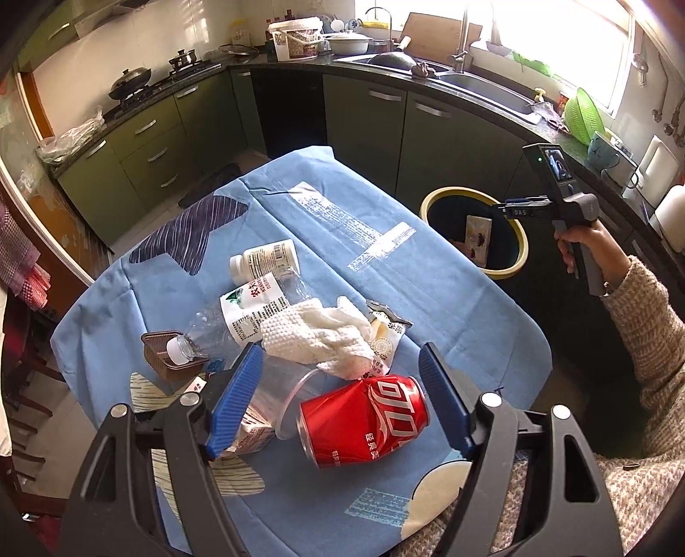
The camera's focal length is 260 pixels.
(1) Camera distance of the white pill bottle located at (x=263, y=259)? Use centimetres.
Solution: 30.3 cm
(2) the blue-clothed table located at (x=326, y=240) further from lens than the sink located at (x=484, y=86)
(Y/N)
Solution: N
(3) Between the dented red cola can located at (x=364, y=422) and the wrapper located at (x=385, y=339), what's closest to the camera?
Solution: the dented red cola can
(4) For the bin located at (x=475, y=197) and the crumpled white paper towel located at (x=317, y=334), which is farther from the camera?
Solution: the bin
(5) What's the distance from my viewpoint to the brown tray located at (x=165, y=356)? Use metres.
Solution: 0.235 m
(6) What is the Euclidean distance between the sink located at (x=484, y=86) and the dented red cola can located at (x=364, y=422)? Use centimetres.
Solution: 122.7 cm
